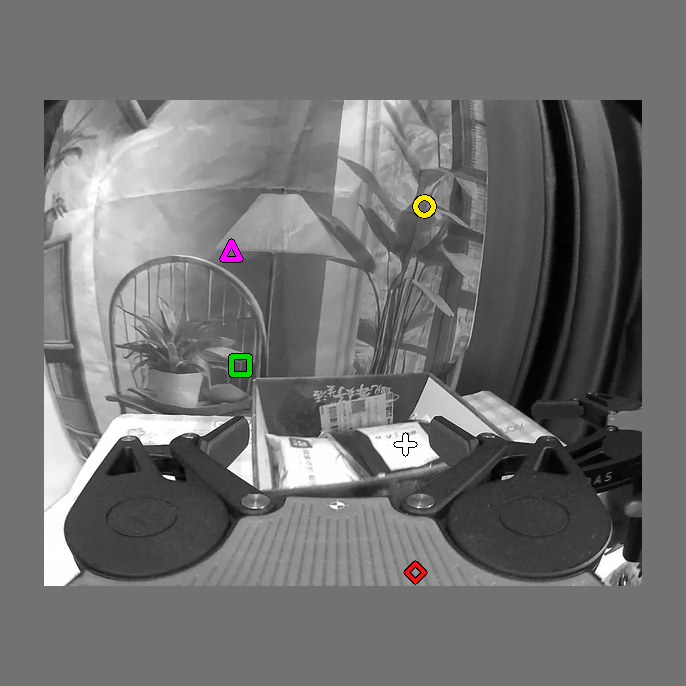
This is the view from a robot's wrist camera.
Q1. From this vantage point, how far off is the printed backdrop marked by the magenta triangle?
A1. I'd estimate 19.3 in.

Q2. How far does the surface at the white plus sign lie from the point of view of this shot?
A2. The camera is 14.0 in from the surface at the white plus sign.

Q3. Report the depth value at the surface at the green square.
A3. It's roughly 22.7 in from the lens.

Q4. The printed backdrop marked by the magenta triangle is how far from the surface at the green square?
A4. approx 9.6 in

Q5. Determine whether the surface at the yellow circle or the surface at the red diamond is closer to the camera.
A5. The surface at the red diamond, it seems.

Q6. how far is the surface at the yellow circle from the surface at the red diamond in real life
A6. Straight line: 25.4 in.

